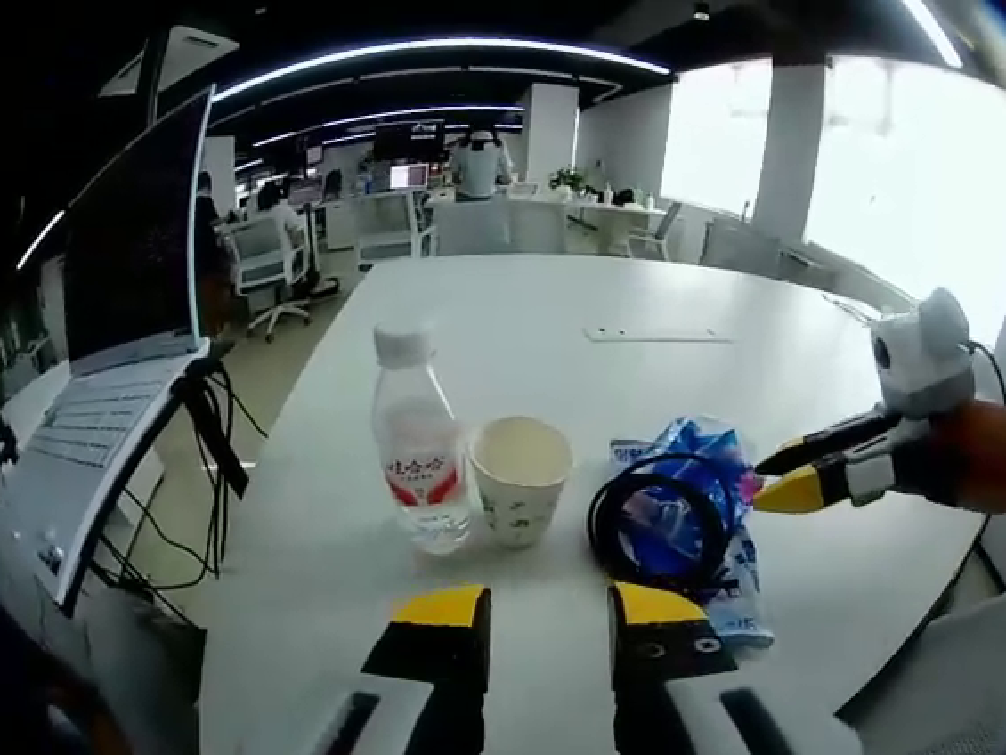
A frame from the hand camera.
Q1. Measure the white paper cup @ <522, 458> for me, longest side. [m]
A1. about 0.092 metres

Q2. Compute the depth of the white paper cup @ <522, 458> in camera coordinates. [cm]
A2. about 27.8 centimetres

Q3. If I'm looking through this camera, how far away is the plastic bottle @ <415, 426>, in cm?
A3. about 19.4 centimetres

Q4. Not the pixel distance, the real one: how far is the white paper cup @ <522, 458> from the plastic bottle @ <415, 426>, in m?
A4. about 0.102 metres

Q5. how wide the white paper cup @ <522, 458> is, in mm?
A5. about 63 millimetres

